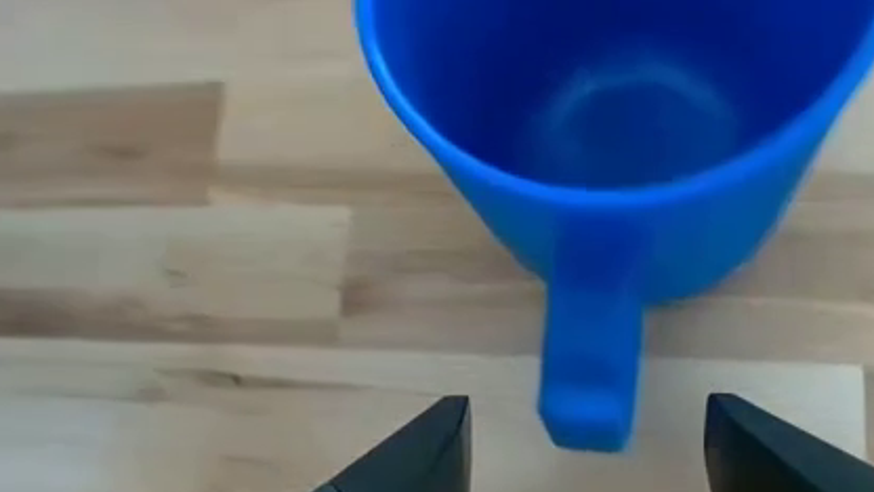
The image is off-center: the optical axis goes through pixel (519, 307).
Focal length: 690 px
How far is the handle from the fingertips along the camera's axes (x forward, y right, z up)? Express x, y, z in inches as the signed offset from the fingertips to it.
(0.5, 0.0, 0.7)

Using camera axes x forward, y right, z up, what displacement in inches would take the gripper's fingertips to the blue mug?
(3.3, 0.5, 3.4)

